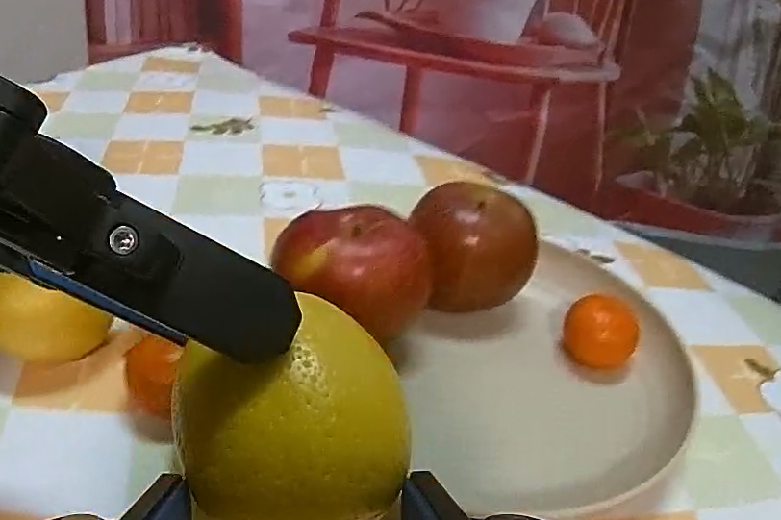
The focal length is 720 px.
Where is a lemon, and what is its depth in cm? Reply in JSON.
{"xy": [293, 451], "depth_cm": 12.9}
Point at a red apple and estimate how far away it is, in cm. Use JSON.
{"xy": [364, 260], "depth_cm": 27.7}
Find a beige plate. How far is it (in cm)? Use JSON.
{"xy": [518, 429], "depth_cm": 28.0}
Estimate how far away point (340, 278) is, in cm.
27.6
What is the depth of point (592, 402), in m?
0.291
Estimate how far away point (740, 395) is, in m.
0.305
